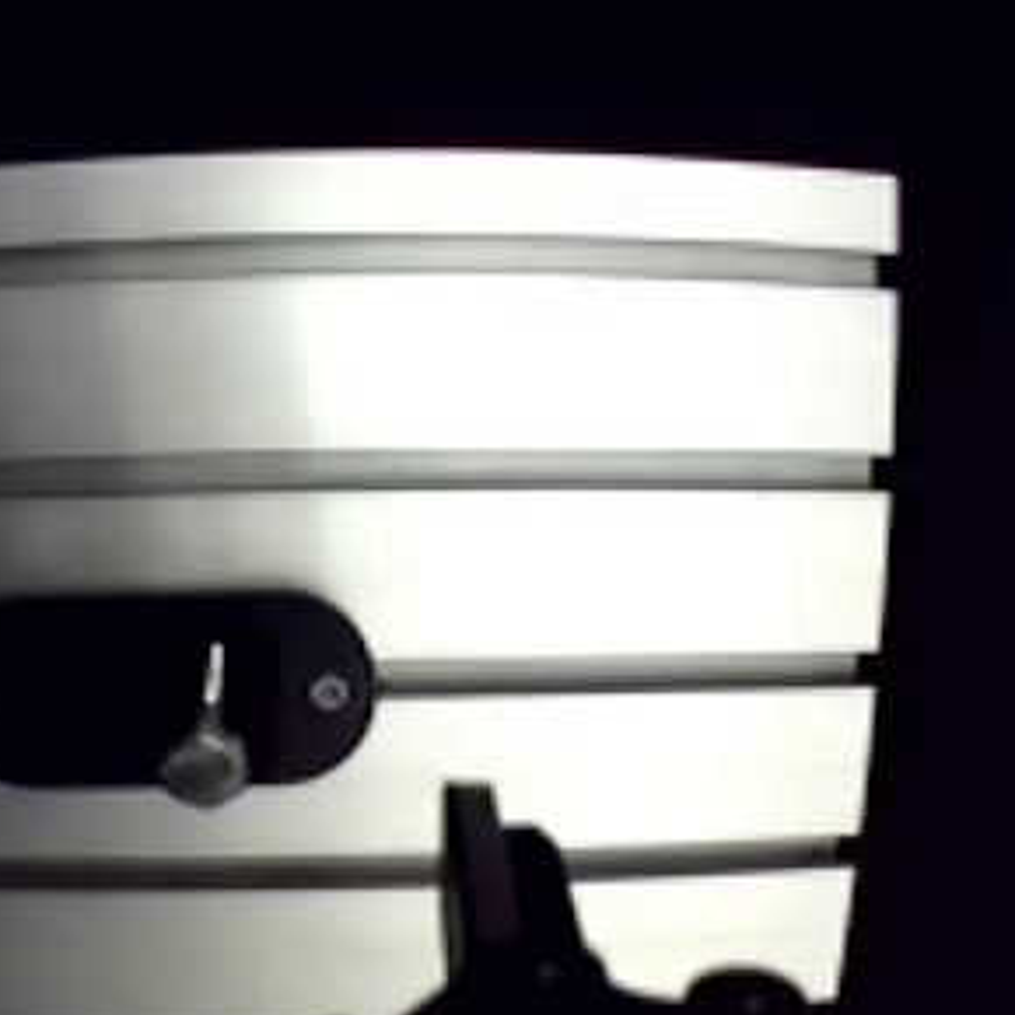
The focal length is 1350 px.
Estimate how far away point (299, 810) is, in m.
0.328
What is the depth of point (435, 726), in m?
0.323
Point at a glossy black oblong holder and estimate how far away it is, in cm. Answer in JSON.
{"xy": [75, 670], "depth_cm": 30.5}
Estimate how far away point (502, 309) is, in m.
0.297
